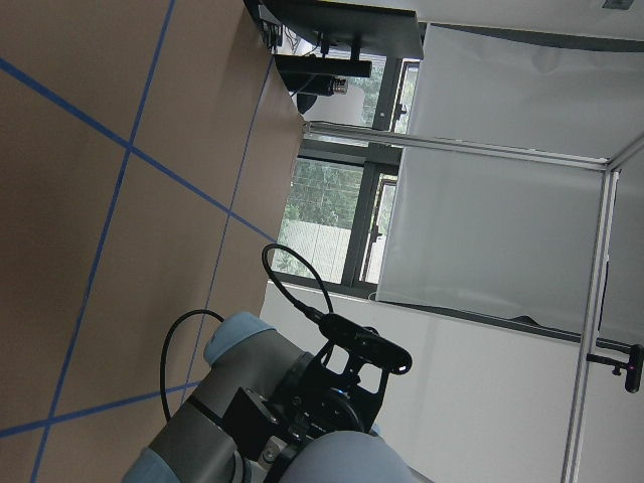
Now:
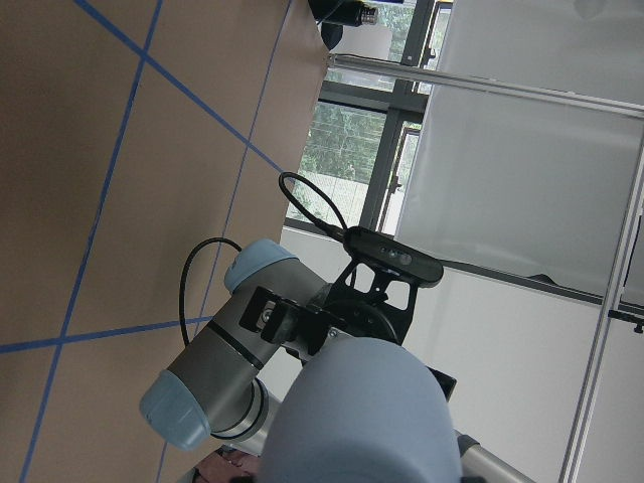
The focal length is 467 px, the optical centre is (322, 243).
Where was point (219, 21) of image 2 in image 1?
[199, 107]
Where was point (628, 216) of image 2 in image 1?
[596, 263]
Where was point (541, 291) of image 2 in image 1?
[525, 333]
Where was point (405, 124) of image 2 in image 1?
[381, 176]
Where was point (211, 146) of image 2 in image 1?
[194, 219]
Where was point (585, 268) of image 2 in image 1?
[565, 308]
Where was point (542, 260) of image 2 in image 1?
[524, 302]
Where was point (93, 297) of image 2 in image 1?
[80, 376]
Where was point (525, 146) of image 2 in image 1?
[498, 193]
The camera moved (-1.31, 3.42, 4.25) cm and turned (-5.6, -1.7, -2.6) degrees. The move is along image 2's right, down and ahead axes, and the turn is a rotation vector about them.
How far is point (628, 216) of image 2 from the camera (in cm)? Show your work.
Match in image 1: (596, 263)
Lens distortion: small
With the camera's turn undone = (596, 263) rotated by (5.6, 1.7, 2.6) degrees = (615, 230)
Disparity in y = 230 - 216 = 14 px
Pixels from centre = 230 - 243 = -13 px
Depth = (focal length · move down - pixels from centre · move ahead) / disparity = (467 · 3.42 - (-13) · 4.25) / 14 = (1597.14 - (-55.25)) / 14 = 1652.39 / 14 = 118.0 cm
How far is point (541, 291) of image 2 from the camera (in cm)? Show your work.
Match in image 1: (525, 333)
Lens distortion: small
With the camera's turn undone = (525, 333) rotated by (5.6, 1.7, 2.6) degrees = (535, 297)
Disparity in x = 535 - 541 = -6 px, too small to triangulate
Depth ≈ 239.1 cm
